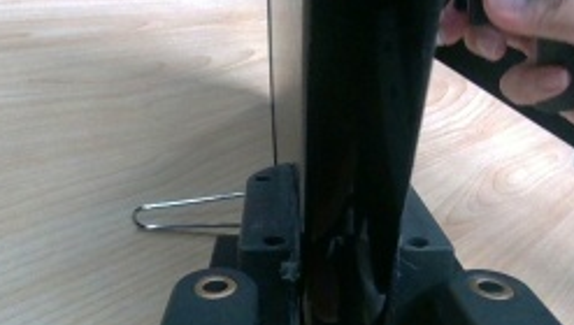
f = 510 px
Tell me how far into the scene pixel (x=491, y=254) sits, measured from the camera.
~0.317m
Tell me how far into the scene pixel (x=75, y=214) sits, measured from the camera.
~0.242m
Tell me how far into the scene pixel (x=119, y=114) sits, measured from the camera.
~0.315m
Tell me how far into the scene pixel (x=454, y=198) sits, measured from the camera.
~0.356m
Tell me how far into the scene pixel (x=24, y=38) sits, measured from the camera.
~0.352m
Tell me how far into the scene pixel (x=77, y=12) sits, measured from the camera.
~0.403m
